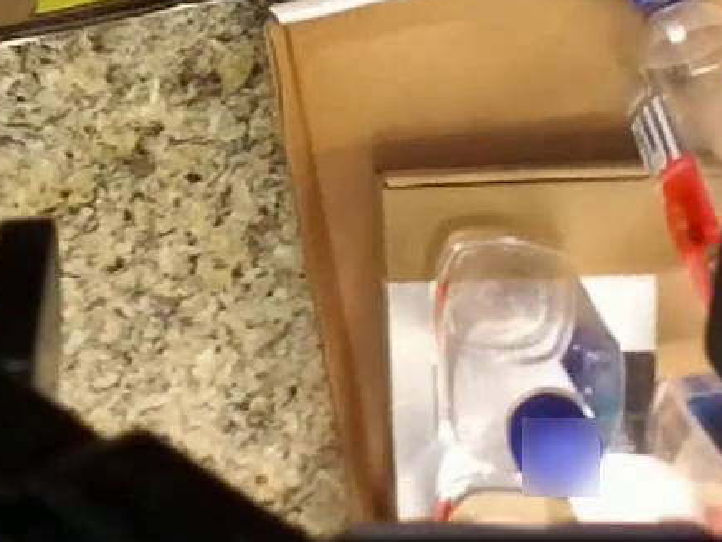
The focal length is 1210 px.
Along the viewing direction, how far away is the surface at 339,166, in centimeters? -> Close to 62.5 centimeters.
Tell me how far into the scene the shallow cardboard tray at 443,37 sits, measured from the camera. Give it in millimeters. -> It's roughly 607 millimeters from the lens.
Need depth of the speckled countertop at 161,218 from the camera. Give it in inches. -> About 25.1 inches.
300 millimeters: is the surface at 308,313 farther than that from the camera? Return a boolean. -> True
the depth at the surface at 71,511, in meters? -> I'd estimate 0.089 meters.
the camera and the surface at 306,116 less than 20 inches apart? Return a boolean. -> False
